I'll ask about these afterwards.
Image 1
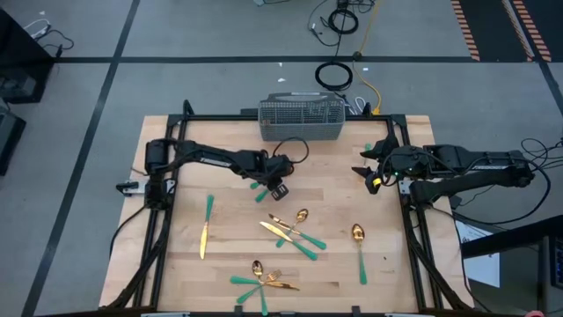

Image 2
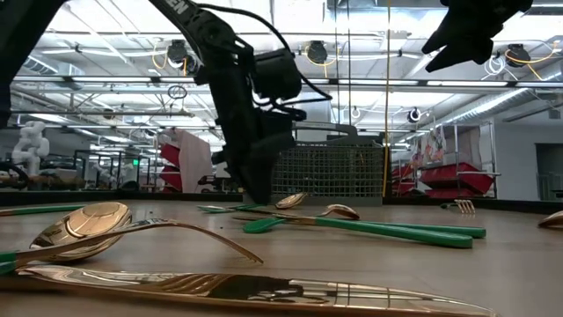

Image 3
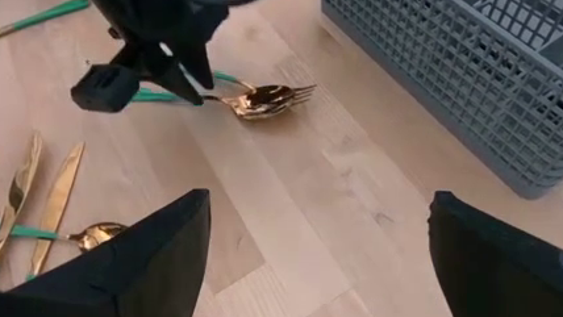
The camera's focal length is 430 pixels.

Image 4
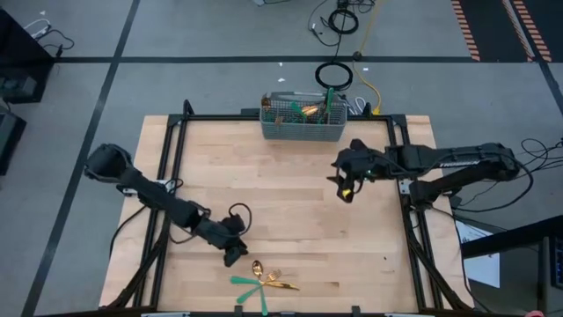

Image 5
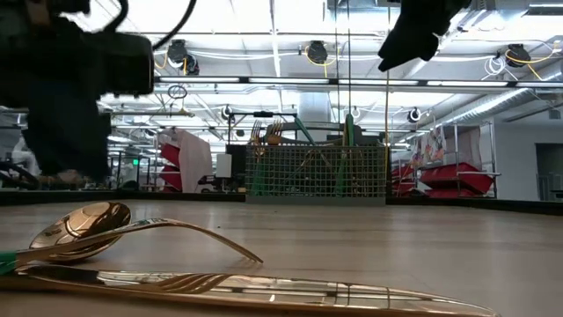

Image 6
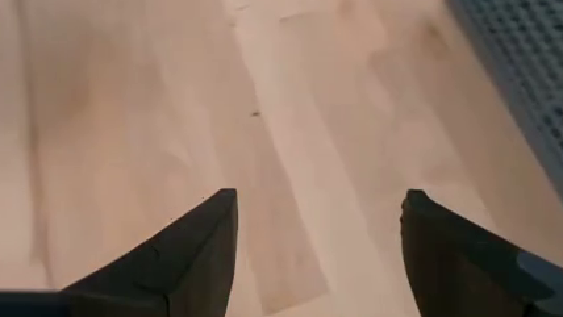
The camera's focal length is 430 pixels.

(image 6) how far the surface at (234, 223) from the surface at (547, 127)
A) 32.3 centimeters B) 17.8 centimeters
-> A)
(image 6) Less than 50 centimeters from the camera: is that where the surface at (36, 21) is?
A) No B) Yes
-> B)
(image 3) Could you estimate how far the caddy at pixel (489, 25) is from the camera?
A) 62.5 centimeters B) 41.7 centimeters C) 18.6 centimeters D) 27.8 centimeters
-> D)
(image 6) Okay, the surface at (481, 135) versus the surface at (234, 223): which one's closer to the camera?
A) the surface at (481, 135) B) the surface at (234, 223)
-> B)
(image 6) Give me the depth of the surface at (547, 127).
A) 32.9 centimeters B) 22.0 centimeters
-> A)
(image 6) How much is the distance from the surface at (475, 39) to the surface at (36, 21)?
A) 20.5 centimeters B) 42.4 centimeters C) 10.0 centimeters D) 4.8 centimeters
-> B)
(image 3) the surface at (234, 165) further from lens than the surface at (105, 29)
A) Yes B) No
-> B)
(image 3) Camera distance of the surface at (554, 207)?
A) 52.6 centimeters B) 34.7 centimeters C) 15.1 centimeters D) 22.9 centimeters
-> B)
